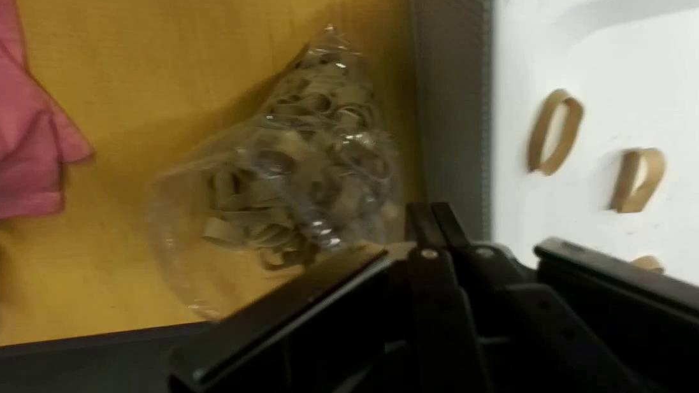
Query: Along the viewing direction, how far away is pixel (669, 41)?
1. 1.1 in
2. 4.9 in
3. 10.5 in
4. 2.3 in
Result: 3
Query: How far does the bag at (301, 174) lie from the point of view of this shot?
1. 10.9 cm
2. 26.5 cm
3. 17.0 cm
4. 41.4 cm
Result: 2
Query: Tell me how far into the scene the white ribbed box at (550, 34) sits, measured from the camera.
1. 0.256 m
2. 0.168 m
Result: 1
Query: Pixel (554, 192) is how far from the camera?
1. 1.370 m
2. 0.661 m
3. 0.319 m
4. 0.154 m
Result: 3
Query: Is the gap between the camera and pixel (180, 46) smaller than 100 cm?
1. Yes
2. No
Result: 1
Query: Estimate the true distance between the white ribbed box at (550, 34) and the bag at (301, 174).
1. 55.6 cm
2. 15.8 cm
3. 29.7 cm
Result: 2
